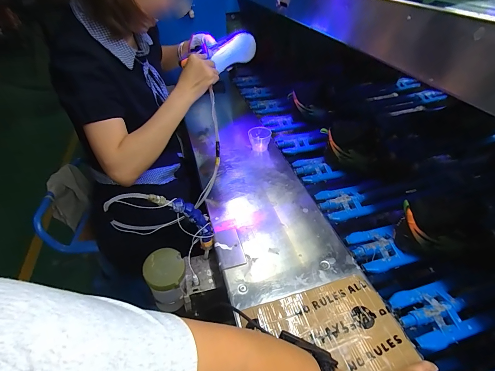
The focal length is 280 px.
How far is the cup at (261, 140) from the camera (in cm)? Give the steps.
Opposite edges: (259, 126), (259, 152)
True size ≈ 7.4 cm
Size in the image = 152 - 126 = 26 px
Distance from the camera = focal length × true size / size in the image = 280 × 7.4 / 26 = 79.7 cm
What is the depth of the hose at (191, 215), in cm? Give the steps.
Opposite edges: (151, 194), (211, 248)
True size ≈ 14.6 cm
Size in the image = √((211 - 151)² + (248 - 194)²) = 81 px
Distance from the camera = focal length × true size / size in the image = 280 × 14.6 / 81 = 50.5 cm
